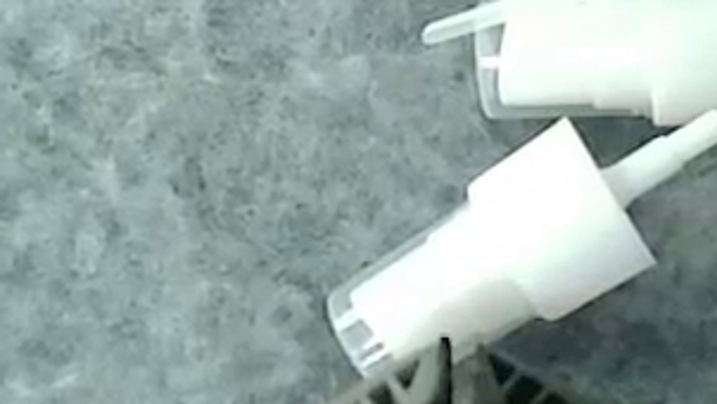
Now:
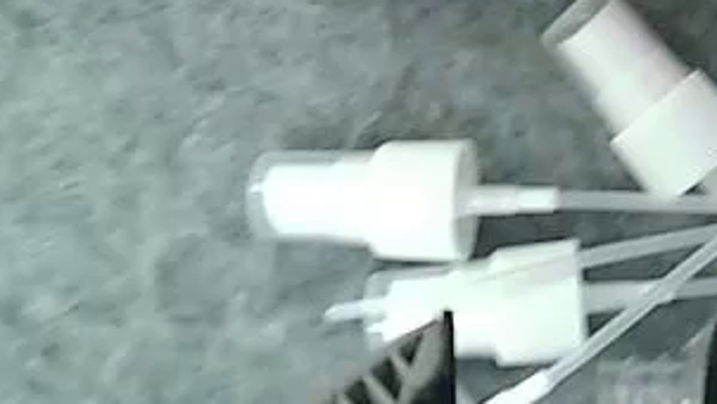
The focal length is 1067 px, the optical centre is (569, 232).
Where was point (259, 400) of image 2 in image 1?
[326, 175]
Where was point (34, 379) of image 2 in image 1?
[40, 136]
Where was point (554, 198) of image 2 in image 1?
out of view
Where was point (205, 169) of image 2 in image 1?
out of view
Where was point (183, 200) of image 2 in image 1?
out of view
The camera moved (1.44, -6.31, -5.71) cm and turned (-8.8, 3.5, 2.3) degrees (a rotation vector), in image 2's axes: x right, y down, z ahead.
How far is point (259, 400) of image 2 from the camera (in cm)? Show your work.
Match in image 1: (326, 175)
Lens distortion: small
With the camera's turn undone = (326, 175) rotated by (8.8, -3.5, -2.3) degrees = (245, 17)
Disparity in y = 17 − 400 = -383 px
Pixels from centre = 17 − 232 = -215 px
Depth = (focal length × move down − pixels from centre × move ahead) ÷ disparity = (1067 × (-6.31) − (-215) × (-5.71)) ÷ (-383) = (-6732.77 − 1227.65) ÷ (-383) = -7960.42 ÷ (-383) = 20.8 cm
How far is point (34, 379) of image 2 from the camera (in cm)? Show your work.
Match in image 1: (40, 136)
Lens distortion: small
With the camera's turn undone = (40, 136) rotated by (8.8, -3.5, -2.3) degrees = (-66, -15)
Disparity in y = -15 − 379 = -394 px
Pixels from centre = -15 − 232 = -247 px
Depth = (focal length × move down − pixels from centre × move ahead) ÷ disparity = (1067 × (-6.31) − (-247) × (-5.71)) ÷ (-394) = (-6732.77 − 1410.37) ÷ (-394) = -8143.14 ÷ (-394) = 20.7 cm
